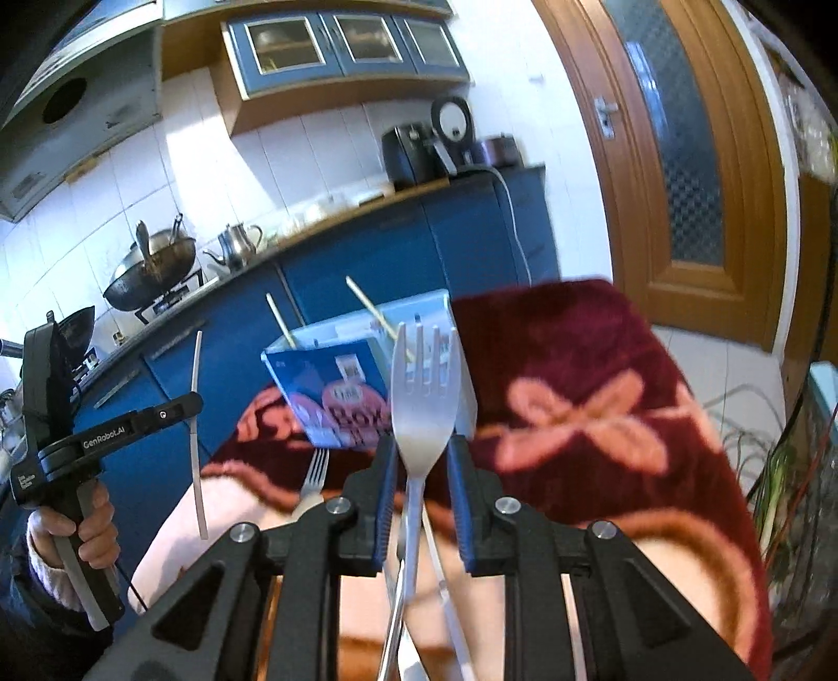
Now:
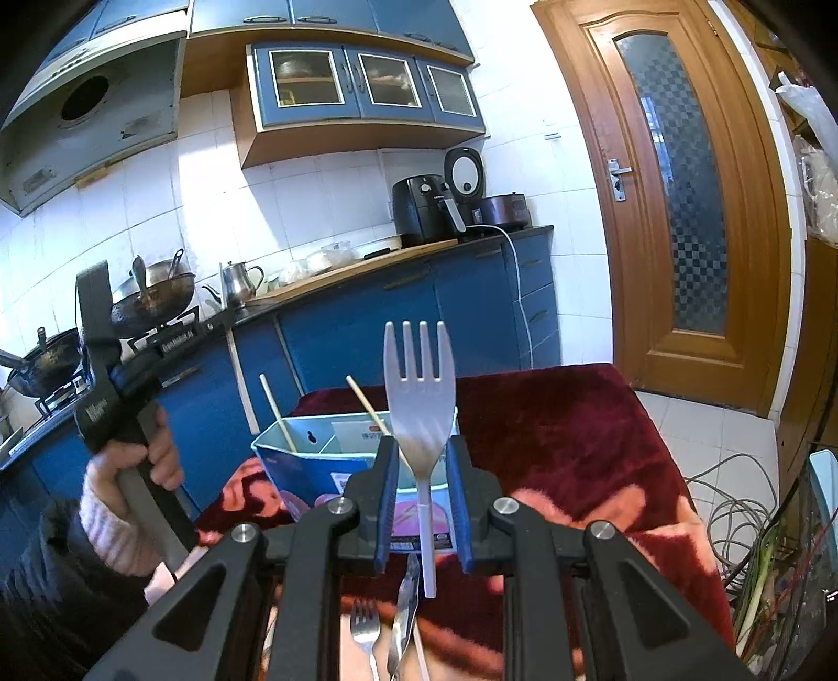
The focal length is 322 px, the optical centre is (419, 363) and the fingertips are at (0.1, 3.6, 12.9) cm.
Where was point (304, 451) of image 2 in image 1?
[310, 348]
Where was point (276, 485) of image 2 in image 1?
[287, 396]
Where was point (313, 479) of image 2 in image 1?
[319, 371]
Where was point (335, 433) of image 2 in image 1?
[339, 335]
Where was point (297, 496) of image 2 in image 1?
[306, 396]
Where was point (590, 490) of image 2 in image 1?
[587, 376]
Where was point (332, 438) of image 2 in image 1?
[336, 339]
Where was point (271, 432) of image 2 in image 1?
[280, 346]
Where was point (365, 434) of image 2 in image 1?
[366, 327]
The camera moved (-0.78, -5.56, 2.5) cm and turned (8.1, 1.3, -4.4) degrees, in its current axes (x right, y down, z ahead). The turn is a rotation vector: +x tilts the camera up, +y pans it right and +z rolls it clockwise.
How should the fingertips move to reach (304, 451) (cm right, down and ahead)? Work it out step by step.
Same point in image 1: (310, 348)
Lens distortion: too large to triangulate
Estimated depth ≈ 32.1 cm
Right of the camera ≈ -12.4 cm
Down from the camera ≈ 9.5 cm
From the fingertips = (right, down, depth) - fingertips = (-12.4, 9.5, 32.1) - (0.1, 3.6, 12.9) = (-12.5, 5.9, 19.2) cm
Between the fingers? no
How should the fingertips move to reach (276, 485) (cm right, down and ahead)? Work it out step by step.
Same point in image 1: (287, 396)
Lens distortion: too large to triangulate
Estimated depth ≈ 27.0 cm
Right of the camera ≈ -13.7 cm
Down from the camera ≈ 11.7 cm
From the fingertips = (right, down, depth) - fingertips = (-13.7, 11.7, 27.0) - (0.1, 3.6, 12.9) = (-13.8, 8.1, 14.1) cm
Between the fingers? no
